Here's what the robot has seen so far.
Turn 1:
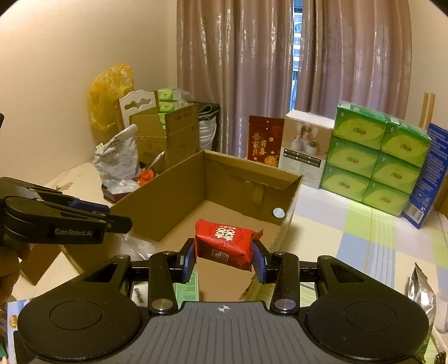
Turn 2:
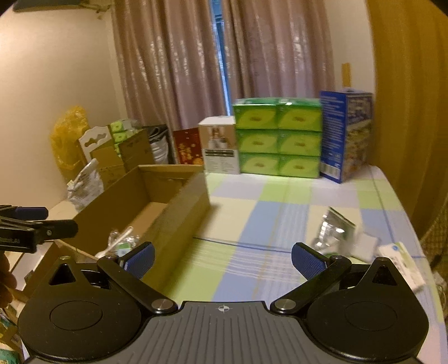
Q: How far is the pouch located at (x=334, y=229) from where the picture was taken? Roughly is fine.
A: about 14 in
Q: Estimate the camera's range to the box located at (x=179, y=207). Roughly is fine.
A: about 16 in
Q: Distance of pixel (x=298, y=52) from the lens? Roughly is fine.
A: about 44 in
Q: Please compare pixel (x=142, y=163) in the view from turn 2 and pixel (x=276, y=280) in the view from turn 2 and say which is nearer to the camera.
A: pixel (x=276, y=280) in the view from turn 2
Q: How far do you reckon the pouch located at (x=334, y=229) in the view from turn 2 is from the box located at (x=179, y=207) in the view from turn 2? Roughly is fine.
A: about 12 in
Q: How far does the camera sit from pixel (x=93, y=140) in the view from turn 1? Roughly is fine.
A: about 52 in
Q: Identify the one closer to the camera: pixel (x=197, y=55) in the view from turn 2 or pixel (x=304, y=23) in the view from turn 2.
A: pixel (x=304, y=23) in the view from turn 2
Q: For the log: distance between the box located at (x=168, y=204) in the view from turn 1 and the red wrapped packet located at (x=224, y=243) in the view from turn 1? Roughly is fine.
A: about 10 in
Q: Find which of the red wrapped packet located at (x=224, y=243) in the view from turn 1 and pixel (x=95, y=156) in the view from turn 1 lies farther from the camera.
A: pixel (x=95, y=156) in the view from turn 1
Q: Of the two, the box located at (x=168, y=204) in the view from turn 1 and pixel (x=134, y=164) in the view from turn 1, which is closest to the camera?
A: the box located at (x=168, y=204) in the view from turn 1
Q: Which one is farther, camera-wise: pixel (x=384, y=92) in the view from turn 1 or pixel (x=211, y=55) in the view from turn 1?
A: pixel (x=211, y=55) in the view from turn 1
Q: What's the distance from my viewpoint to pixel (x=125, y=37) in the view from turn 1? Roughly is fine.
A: about 45 in
